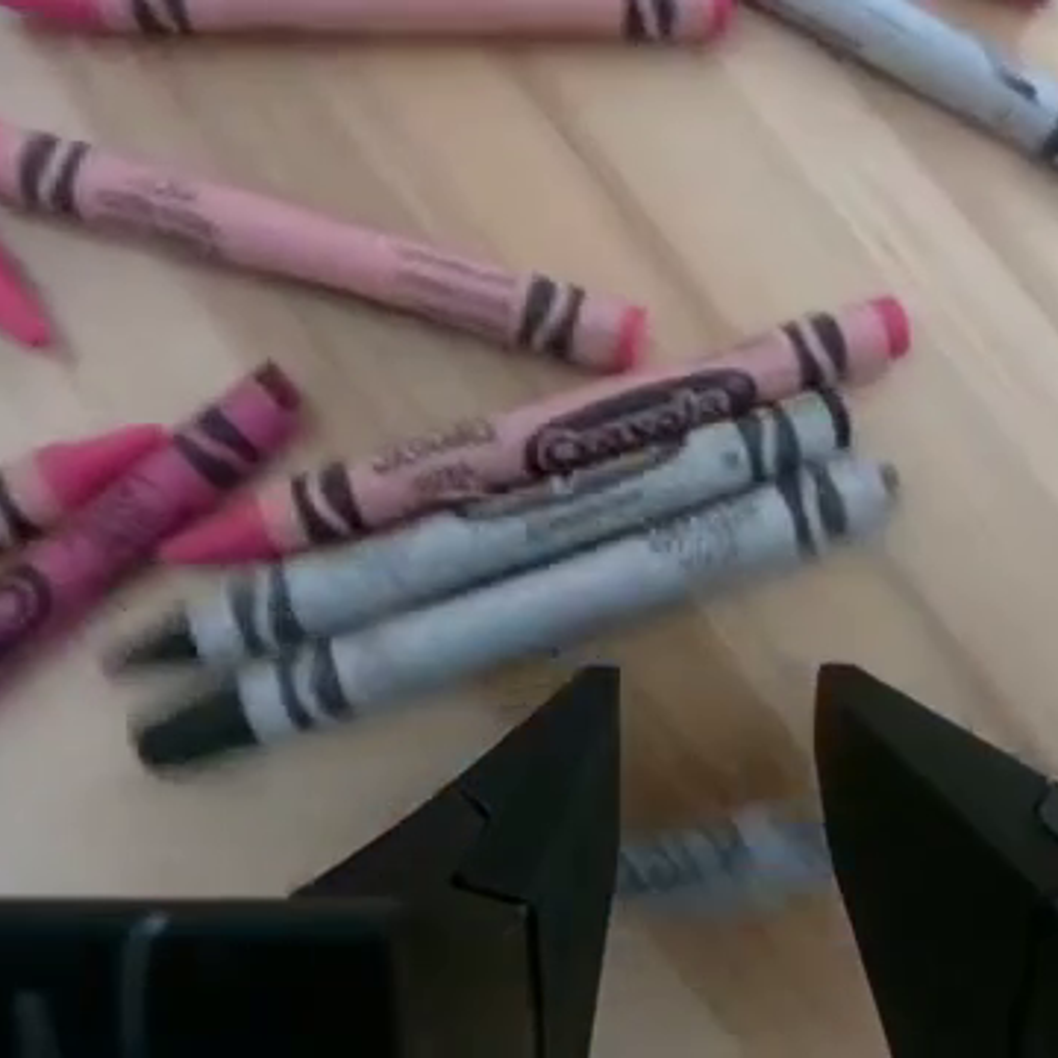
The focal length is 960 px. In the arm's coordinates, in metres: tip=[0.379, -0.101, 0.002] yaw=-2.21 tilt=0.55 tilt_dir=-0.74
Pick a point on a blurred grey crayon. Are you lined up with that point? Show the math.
Blurred grey crayon: pixel (715, 862)
Where the gripper would land: (730, 697)
Offset right in the image ≈ -0.002 m
Offset up in the image ≈ -0.018 m
Image right, in the arm's axes = (cos(yaw), sin(yaw)) = (cos(-2.21), sin(-2.21)) = (-0.597, -0.803)
Image up, in the arm's axes = (-sin(yaw), cos(yaw)) = (0.803, -0.597)
Move = offset right × image right + offset up × image up = -0.002 × (-0.597, -0.803) + (-0.018) × (0.803, -0.597) = (-0.013, 0.012) m
New position = tip + move = (0.379, -0.101) + (-0.013, 0.012) = (0.366, -0.089) m
Distance to move = √((-0.013)² + 0.012²) = 0.018 m
Lined up (within 0.02 m)? 0.018 < 0.02, so yes
